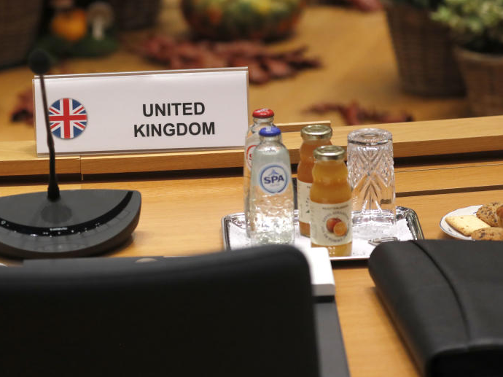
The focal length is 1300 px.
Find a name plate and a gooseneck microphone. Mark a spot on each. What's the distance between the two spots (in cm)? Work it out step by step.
Name plate: at (143, 111), depth ≈ 170.0 cm
Gooseneck microphone: at (55, 210), depth ≈ 156.8 cm
Offset in the image plane ≈ 16.4 cm
Depth offset = 170.0 - 156.8 = 13.2 cm
Distance = sqrt(offset in the image plane^2 + depth offset^2) = sqrt(16.4^2 + 13.2^2) = 21.1 cm
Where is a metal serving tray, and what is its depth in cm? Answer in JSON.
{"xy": [358, 245], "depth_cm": 153.1}
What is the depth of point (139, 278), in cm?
110.2
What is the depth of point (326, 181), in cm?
147.2
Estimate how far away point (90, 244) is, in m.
1.53
